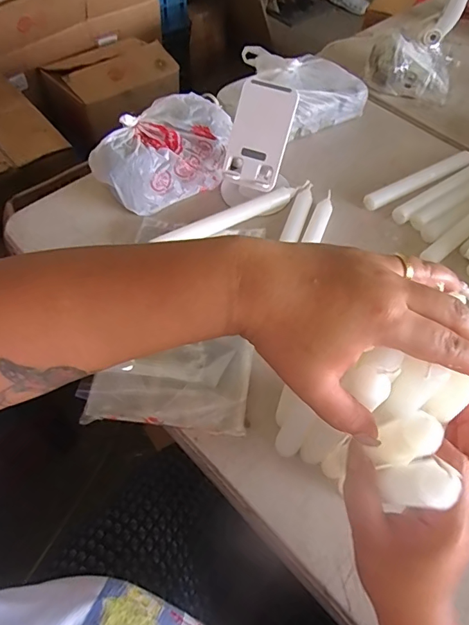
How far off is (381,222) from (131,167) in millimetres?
329

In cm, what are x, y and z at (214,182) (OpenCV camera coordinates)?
(-2.7, -17.8, 58.0)

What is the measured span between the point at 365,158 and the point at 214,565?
1.946ft

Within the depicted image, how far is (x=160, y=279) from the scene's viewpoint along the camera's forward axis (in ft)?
0.735

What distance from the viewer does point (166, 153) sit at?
53.2 centimetres

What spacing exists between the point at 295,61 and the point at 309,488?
0.614 metres

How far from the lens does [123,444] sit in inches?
44.57

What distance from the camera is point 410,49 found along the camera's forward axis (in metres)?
0.703

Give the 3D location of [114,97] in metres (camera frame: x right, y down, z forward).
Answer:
(-0.395, -0.711, 1.398)

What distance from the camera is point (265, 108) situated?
0.499 m

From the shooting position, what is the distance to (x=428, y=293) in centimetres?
22.4

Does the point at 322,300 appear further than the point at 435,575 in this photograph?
No

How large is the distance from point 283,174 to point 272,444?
0.370 meters

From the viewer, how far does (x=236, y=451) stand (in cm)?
40.9

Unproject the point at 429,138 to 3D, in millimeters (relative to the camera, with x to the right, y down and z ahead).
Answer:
(314, -281, 677)

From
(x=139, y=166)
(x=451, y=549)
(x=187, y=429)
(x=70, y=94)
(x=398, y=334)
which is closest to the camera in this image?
(x=398, y=334)

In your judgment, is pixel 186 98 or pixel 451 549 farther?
pixel 186 98

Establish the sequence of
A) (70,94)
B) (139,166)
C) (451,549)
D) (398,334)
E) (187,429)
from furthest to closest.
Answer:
(70,94)
(139,166)
(187,429)
(451,549)
(398,334)

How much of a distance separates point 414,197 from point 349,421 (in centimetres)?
44.3

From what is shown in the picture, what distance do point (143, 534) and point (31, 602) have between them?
282mm

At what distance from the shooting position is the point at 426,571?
0.251 metres

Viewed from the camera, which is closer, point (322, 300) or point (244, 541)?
point (322, 300)

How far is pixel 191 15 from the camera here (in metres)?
1.905
